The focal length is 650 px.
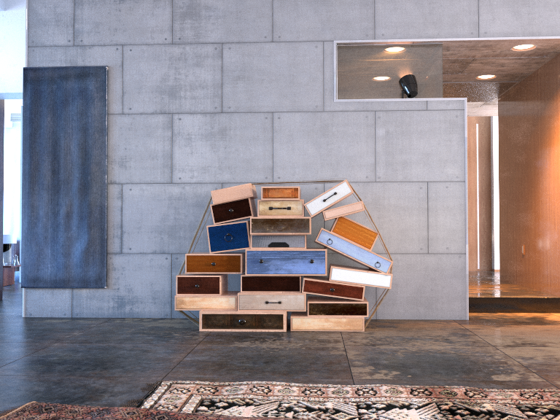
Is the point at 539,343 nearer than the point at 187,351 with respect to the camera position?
No

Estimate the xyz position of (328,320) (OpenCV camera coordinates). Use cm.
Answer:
(42, 94, 552)

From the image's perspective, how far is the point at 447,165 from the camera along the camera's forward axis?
6.26 m

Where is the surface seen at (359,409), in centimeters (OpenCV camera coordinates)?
(37, 93, 301)

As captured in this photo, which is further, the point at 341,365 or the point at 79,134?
the point at 79,134

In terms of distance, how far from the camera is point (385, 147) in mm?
6298

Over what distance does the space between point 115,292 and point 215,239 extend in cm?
140

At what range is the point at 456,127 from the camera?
6266mm

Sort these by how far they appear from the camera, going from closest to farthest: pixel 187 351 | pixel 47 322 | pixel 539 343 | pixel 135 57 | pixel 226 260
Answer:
pixel 187 351
pixel 539 343
pixel 226 260
pixel 47 322
pixel 135 57

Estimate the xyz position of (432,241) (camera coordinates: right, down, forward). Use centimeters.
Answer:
(147, 31, 624)

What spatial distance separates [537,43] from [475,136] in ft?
15.7

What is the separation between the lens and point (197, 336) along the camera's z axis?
5.24m

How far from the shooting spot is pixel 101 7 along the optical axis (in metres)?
6.50

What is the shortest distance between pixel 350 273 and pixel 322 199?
26.9 inches

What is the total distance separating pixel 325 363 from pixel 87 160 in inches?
137

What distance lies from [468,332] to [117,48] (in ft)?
14.1

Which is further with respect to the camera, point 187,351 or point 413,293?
point 413,293

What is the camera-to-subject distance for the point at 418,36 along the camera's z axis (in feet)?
20.7

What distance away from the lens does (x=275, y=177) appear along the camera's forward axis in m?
6.35

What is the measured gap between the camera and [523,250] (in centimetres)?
795

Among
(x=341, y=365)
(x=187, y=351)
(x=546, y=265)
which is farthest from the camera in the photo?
(x=546, y=265)

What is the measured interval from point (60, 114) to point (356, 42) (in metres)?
3.02

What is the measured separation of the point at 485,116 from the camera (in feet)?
36.5
